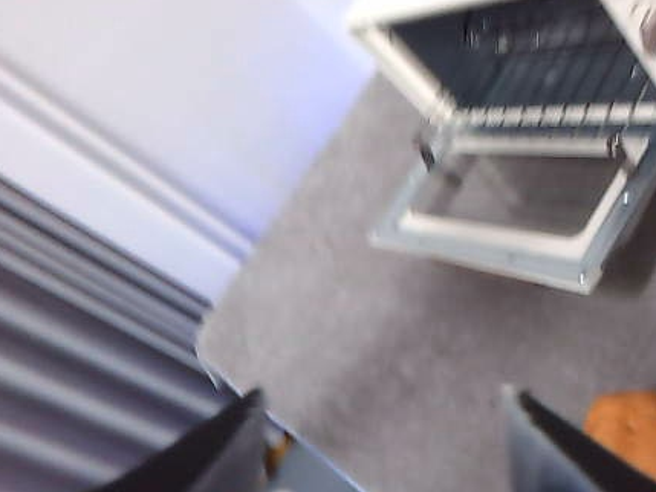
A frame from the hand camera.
Can you tell if pixel (42, 440) is closer to the camera than pixel (571, 303)?
No
What's the distance from my viewpoint to pixel (561, 396)? Answer in mm.
507 millimeters
farther from camera: pixel (167, 242) or pixel (393, 98)?
Pixel (167, 242)
